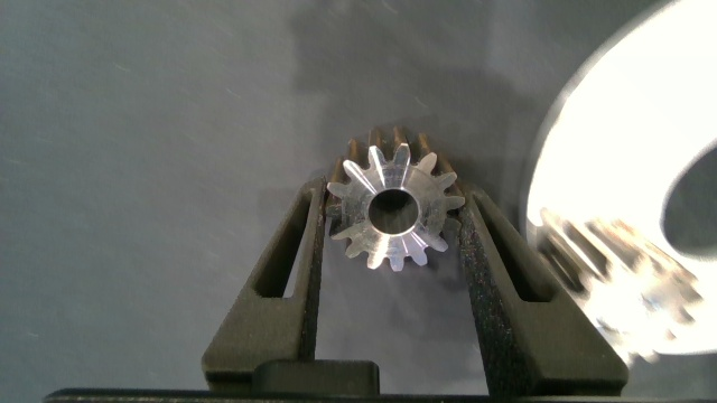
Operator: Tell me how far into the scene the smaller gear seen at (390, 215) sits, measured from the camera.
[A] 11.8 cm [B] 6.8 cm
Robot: [A]
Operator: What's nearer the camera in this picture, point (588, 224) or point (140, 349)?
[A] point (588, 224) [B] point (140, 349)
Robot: [A]
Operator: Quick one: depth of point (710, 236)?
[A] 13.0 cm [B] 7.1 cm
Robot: [A]
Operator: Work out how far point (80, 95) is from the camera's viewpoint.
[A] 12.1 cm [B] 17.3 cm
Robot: [A]
